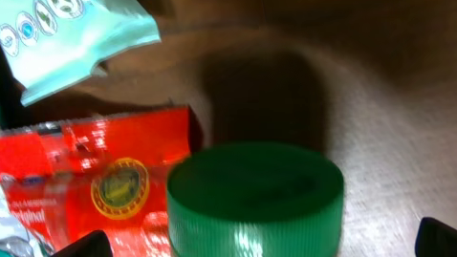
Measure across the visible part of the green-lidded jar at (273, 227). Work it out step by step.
Real size ≈ 5.7 cm
Opposite edges: (169, 227), (340, 227)
Size in the image = 340 − 169 = 171 px
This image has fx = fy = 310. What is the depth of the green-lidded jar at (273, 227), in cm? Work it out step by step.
Depth = focal length × real size ÷ size in the image = 310 × 5.7 ÷ 171 = 10.3 cm
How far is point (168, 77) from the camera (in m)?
0.149
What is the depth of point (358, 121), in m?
0.135
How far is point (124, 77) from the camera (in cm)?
15.4
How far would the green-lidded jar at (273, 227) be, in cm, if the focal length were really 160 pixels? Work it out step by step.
Depth = focal length × real size ÷ size in the image = 160 × 5.7 ÷ 171 = 5.3 cm
